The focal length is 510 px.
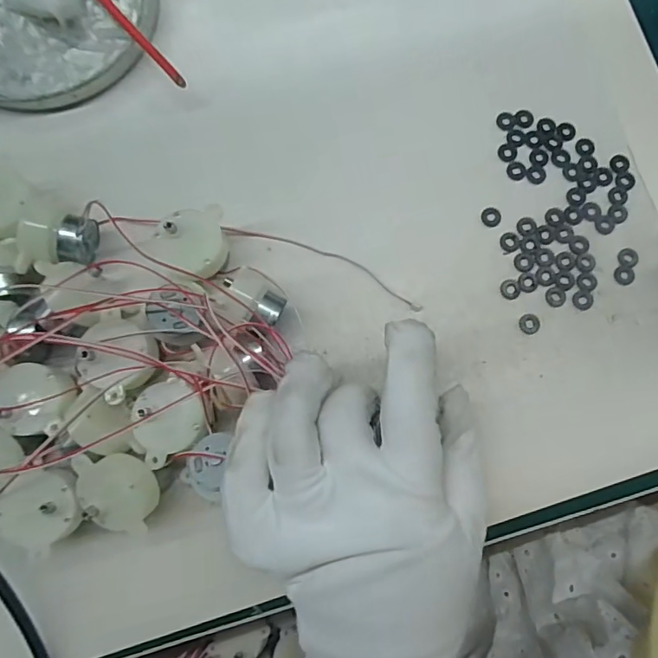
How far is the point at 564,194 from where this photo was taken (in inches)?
10.21

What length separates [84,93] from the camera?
11.94 inches

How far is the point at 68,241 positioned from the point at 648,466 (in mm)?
304

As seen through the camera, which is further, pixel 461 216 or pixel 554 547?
pixel 554 547

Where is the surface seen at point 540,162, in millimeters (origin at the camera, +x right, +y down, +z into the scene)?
(118, -92, 264)

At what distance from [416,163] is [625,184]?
11.5 cm

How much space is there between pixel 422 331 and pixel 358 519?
3.26 inches

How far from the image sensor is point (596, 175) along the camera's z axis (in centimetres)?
25.9

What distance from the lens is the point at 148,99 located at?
0.30 meters

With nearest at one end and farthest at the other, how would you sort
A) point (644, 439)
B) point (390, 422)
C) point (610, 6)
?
point (390, 422)
point (644, 439)
point (610, 6)

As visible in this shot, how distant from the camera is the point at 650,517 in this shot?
312mm

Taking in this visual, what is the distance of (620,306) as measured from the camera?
24.3 centimetres

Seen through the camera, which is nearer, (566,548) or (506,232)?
(506,232)

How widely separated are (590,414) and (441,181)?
0.15 m

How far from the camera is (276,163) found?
28.3 centimetres

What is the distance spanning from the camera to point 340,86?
0.29 meters

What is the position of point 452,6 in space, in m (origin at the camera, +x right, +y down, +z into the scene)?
(0.074, -0.188, 0.290)

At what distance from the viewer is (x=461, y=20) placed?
0.944 ft

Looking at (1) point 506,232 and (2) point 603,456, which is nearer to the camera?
(2) point 603,456

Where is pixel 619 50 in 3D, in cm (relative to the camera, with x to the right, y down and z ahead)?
(17.0, -16.2, 27.3)

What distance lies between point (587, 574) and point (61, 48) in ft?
1.45

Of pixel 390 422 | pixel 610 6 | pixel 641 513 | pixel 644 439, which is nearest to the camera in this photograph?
pixel 390 422

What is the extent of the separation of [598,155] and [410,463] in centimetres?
19.9
